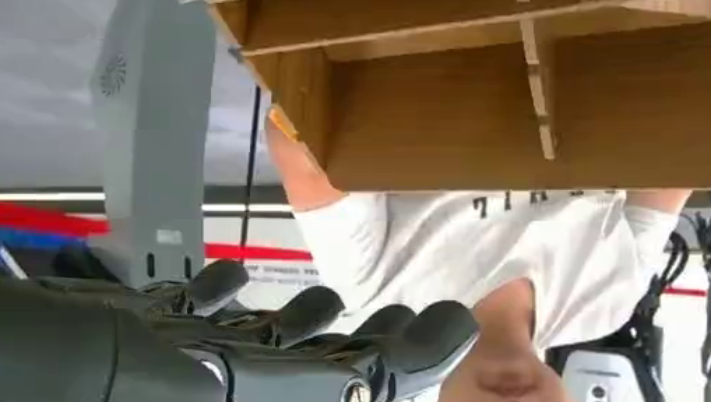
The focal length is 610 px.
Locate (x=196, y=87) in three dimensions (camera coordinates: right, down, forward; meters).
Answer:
(-0.377, -0.269, 1.389)

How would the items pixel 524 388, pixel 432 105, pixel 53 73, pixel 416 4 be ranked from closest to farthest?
pixel 416 4, pixel 432 105, pixel 524 388, pixel 53 73

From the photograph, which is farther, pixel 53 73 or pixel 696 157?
pixel 53 73

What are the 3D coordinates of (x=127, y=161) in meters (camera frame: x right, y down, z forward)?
(-0.478, -0.083, 1.223)

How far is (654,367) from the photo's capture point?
68.92 inches

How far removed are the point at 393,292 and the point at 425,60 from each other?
0.561 metres

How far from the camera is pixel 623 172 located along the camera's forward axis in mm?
233

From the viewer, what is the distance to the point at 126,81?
4.162 ft

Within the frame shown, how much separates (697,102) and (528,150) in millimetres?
60

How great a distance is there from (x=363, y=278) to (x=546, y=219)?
10.00 inches

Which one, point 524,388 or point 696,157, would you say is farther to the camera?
point 524,388

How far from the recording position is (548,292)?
2.803 feet

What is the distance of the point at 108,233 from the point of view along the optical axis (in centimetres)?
123.0

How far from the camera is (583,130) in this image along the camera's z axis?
0.790 feet

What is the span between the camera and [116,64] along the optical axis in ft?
4.273

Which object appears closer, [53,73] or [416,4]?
[416,4]

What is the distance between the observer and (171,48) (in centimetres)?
132.6

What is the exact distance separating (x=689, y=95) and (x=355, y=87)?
13.1 centimetres

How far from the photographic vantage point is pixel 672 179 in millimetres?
227

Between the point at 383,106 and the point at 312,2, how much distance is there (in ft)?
0.242

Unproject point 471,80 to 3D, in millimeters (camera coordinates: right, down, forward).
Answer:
(48, -51, 259)

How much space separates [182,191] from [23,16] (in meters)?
1.420

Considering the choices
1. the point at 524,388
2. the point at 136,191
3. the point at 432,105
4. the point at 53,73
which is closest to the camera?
the point at 432,105
